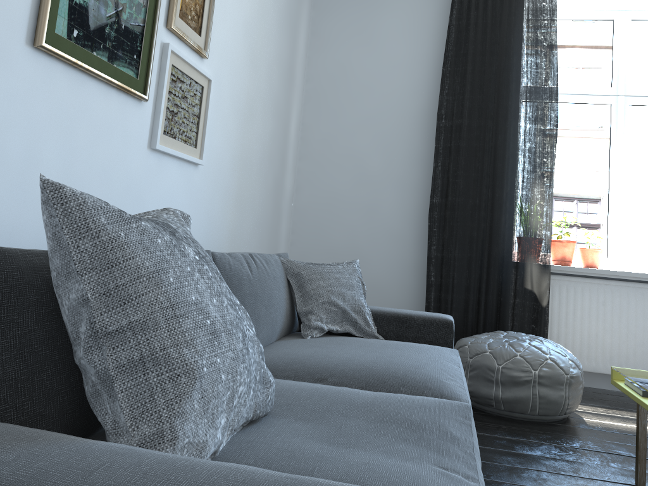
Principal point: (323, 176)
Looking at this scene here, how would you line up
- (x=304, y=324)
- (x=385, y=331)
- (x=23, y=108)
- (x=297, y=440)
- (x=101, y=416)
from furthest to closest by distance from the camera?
(x=385, y=331) > (x=304, y=324) > (x=23, y=108) > (x=297, y=440) > (x=101, y=416)

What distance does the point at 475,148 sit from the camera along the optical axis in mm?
3746

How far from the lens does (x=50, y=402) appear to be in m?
0.94

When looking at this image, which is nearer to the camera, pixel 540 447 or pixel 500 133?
pixel 540 447

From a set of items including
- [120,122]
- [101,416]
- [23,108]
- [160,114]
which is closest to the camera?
[101,416]

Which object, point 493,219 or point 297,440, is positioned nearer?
point 297,440

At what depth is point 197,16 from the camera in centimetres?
236

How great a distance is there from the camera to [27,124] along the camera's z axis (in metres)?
1.45

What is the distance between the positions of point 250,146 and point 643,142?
296 cm

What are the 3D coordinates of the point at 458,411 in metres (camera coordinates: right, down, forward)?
(0.36, 0.62, 1.48)

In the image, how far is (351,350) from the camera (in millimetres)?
2074

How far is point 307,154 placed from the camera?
13.5 feet

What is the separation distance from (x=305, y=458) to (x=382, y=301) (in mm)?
2922

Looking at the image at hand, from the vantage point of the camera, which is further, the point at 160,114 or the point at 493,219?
the point at 493,219

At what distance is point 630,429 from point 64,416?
278cm

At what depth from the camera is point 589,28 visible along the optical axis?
431 centimetres

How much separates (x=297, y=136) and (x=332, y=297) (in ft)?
6.10

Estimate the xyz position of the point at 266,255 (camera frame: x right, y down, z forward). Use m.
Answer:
(-0.24, 0.34, 2.36)

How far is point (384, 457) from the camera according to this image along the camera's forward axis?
3.50 feet

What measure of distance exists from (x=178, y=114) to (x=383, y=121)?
2.06m

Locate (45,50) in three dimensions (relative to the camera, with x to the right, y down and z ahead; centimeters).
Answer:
(-73, -33, 147)

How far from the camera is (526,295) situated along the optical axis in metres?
3.57

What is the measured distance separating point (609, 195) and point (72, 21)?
3836mm
